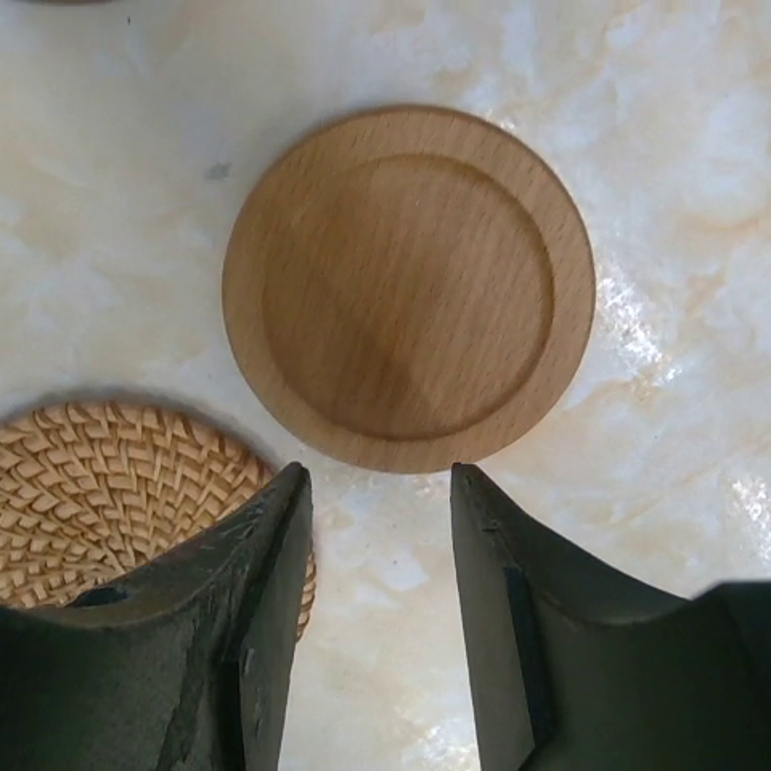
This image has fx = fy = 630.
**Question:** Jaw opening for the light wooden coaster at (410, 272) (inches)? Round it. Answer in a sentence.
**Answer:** From the image, the width of the light wooden coaster at (410, 272) is estimated at 3 inches.

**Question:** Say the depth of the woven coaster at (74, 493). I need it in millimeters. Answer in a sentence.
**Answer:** The distance from the camera to the woven coaster at (74, 493) is 171 millimeters.

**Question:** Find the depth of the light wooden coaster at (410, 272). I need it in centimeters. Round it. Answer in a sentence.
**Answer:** From the viewpoint of this photo, the light wooden coaster at (410, 272) is 15 centimeters away.

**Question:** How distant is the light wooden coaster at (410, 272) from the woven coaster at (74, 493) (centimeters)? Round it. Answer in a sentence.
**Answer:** The distance separating the woven coaster at (74, 493) and the light wooden coaster at (410, 272) is roughly 11 centimeters.

